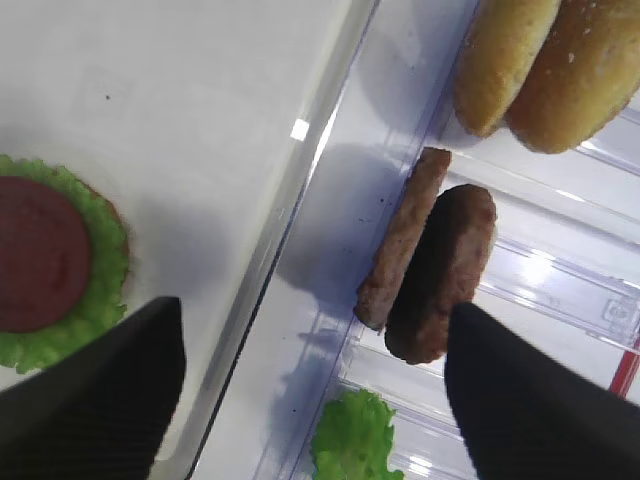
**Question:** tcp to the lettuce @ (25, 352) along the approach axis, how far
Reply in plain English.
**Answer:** Approximately 12.3cm.

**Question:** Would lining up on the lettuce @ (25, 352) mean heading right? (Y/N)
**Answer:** N

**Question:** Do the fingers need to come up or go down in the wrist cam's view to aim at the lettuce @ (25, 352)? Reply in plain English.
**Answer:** Shift down.

